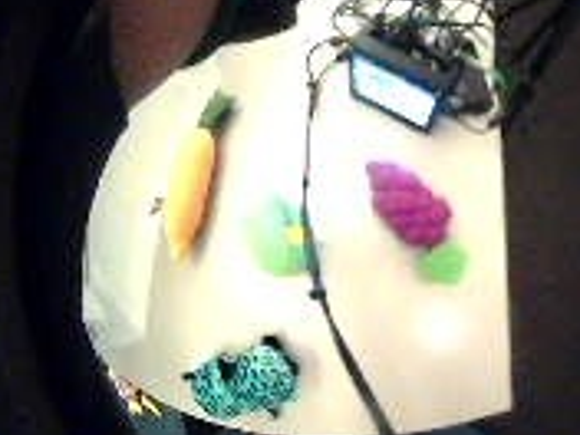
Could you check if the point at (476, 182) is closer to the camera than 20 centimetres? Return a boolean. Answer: false
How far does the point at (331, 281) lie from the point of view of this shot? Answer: 32.9 centimetres
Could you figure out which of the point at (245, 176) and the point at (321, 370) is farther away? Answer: the point at (245, 176)
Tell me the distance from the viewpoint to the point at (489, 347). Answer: 25.6 centimetres
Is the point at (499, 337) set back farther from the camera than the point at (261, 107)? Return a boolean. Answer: false
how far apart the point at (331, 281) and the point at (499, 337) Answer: 22.9 centimetres
